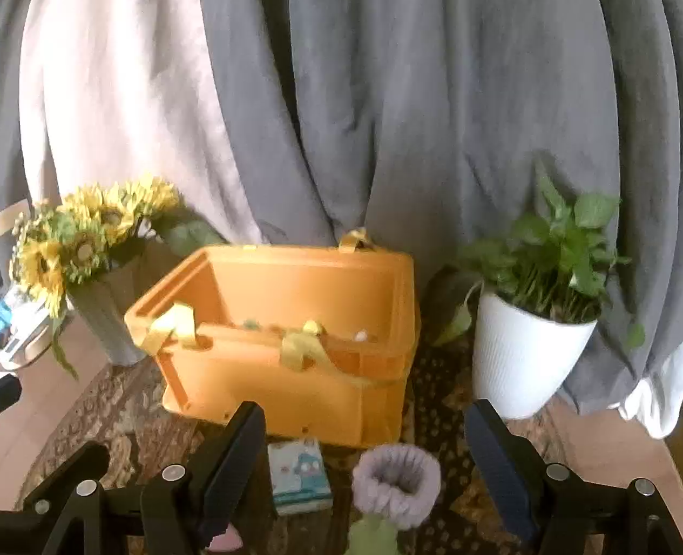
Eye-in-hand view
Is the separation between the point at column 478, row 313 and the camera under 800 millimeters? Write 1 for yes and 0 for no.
1
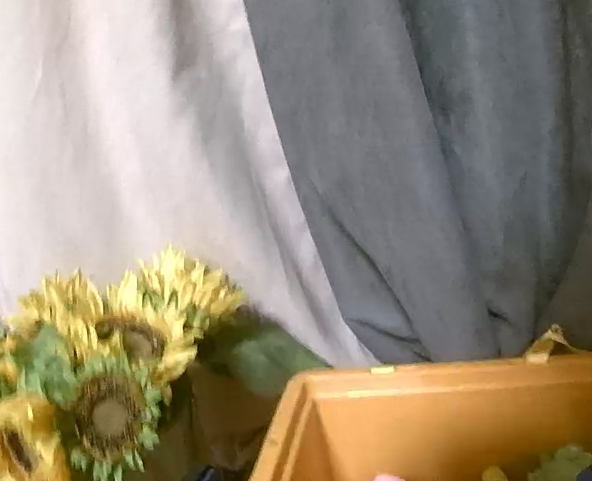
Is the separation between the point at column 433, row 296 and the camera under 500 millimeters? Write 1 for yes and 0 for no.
1
